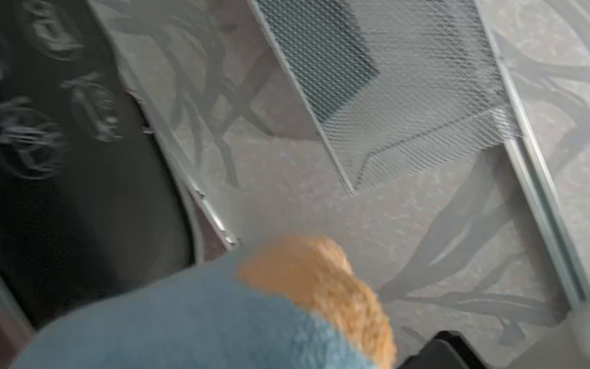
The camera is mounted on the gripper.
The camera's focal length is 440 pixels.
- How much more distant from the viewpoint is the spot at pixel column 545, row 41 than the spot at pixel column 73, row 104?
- ~31.6 centimeters
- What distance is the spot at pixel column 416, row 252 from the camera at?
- ~63.5 centimeters
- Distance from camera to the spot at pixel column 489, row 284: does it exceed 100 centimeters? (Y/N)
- N
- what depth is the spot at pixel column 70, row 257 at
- ~14.1 centimeters
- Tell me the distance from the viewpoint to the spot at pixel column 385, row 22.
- ~47.5 centimeters
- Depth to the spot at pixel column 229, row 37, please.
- ~56.2 centimeters
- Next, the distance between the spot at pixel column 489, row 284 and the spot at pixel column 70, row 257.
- ~60.4 centimeters
